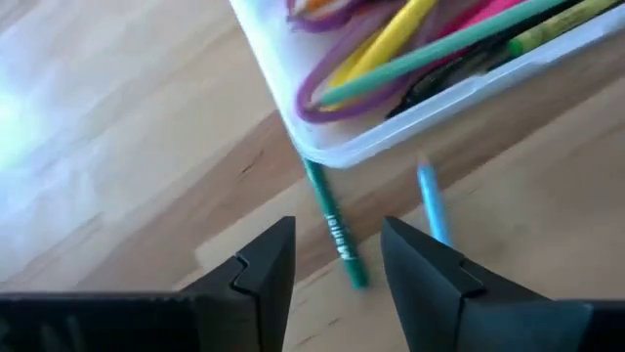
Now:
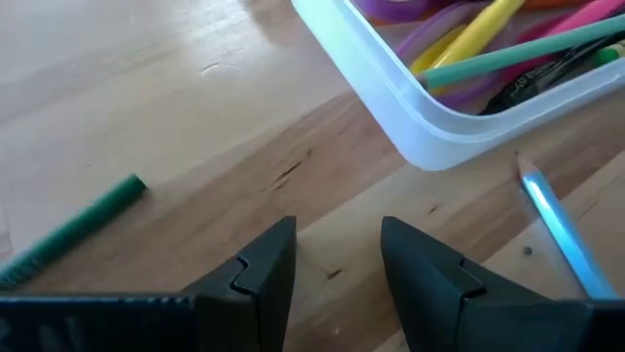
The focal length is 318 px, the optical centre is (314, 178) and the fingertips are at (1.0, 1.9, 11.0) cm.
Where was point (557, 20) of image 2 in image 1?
[475, 8]
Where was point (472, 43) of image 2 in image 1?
[381, 51]
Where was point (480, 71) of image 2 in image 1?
[385, 80]
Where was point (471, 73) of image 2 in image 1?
[374, 84]
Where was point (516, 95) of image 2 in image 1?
[422, 93]
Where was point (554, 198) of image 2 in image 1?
[435, 190]
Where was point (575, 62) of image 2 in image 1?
[490, 52]
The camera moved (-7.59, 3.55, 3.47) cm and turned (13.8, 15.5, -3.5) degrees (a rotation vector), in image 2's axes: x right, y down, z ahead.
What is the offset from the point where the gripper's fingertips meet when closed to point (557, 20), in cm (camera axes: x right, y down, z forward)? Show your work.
In image 1: (475, 8)
Lens distortion: small
Corrected for the turn = (475, 8) rotated by (-13.8, -15.5, 3.5) degrees = (375, 113)
Shift in x = 375 − 557 = -182 px
Pixels from centre = 375 − 314 = 61 px
Depth = (focal length × move right − pixels from centre × move ahead) ÷ shift = (318 × (-7.59) − 61 × 3.47) ÷ (-182) = (-2413.62 − 211.67) ÷ (-182) = -2625.29 ÷ (-182) = 14.4 cm
Right of the camera ≈ 11.2 cm
Down from the camera ≈ -7.3 cm
From the fingertips = (right, down, depth) − fingertips = (11.2, -7.3, 14.4) − (1.0, 1.9, 11.0) = (10.2, -9.2, 3.4) cm
Between the fingers? no
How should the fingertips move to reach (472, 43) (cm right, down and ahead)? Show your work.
In image 1: (381, 51)
Lens distortion: small
Corrected for the turn = (381, 51) rotated by (-13.8, -15.5, 3.5) degrees = (297, 137)
Shift in x = 297 − 472 = -175 px
Pixels from centre = 297 − 314 = -17 px
Depth = (focal length × move right − pixels from centre × move ahead) ÷ shift = (318 × (-7.59) − (-17) × 3.47) ÷ (-175) = (-2413.62 − (-58.99)) ÷ (-175) = -2354.63 ÷ (-175) = 13.5 cm
Right of the camera = (x − centre x) × depth ÷ focal length = (472 − 314) × 13.5 ÷ 318 = 6.7 cm
Down from the camera = (y − centre y) × depth ÷ focal length = (43 − 178) × 13.5 ÷ 318 = -5.7 cm
From the fingertips = (right, down, depth) − fingertips = (6.7, -5.7, 13.5) − (1.0, 1.9, 11.0) = (5.7, -7.6, 2.5) cm
Between the fingers? no
